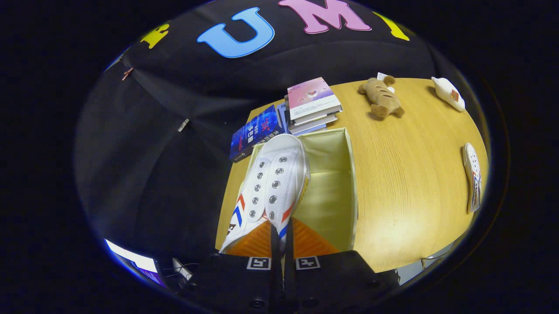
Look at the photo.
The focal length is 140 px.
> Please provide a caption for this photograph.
A gripper holds a white shoe over an open box on a wooden table, with books and a brown plush toy nearby.
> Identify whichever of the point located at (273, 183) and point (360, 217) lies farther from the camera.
That would be point (360, 217).
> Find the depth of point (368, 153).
Estimated at 341 mm.
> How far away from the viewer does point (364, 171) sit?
The depth is 325 mm.
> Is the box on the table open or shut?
The box is open, with its interior visible.
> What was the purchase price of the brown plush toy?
The photo does not show its price.
